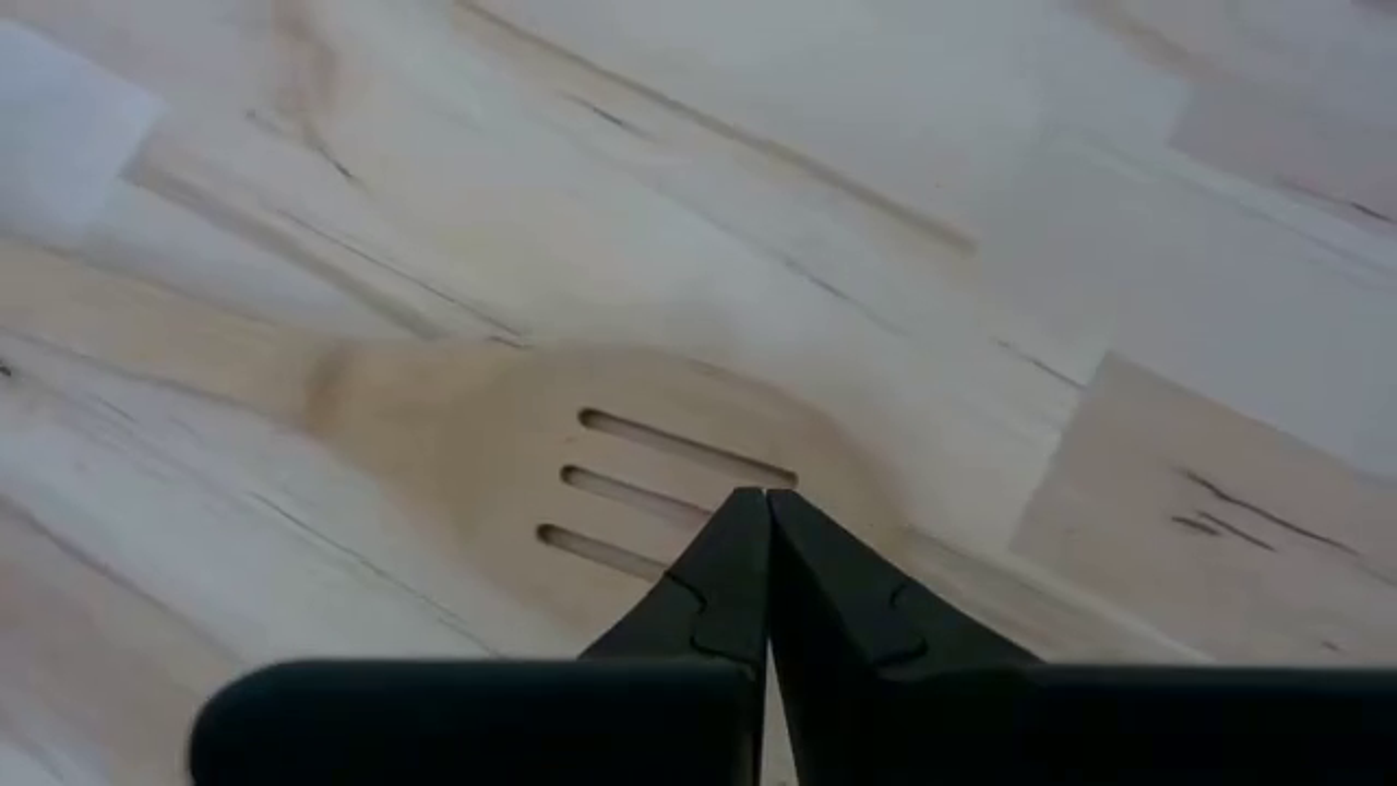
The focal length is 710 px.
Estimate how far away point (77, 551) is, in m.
0.157
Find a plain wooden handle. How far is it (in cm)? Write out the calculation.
Pixel: (99, 315)
Opposite edges: (144, 376), (170, 292)
Apparent size = √((170 − 144)² + (376 − 292)²) = 88 px
Real size ≈ 2.0 cm
Distance = focal length × real size / apparent size = 710 × 2.0 / 88 = 16.1 cm
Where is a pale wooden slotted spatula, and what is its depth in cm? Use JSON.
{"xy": [579, 448], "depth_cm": 14.8}
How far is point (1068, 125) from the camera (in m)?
0.147
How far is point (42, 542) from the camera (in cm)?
15.8
